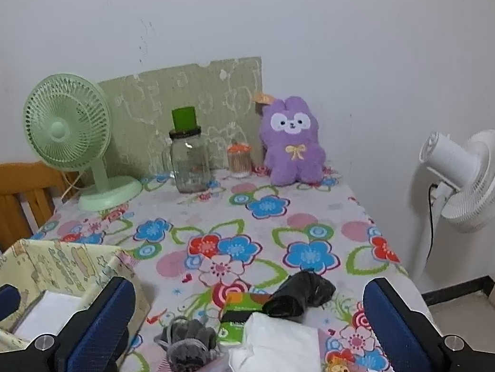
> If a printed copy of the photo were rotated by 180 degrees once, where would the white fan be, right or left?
left
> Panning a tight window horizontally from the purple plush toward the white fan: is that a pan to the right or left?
right
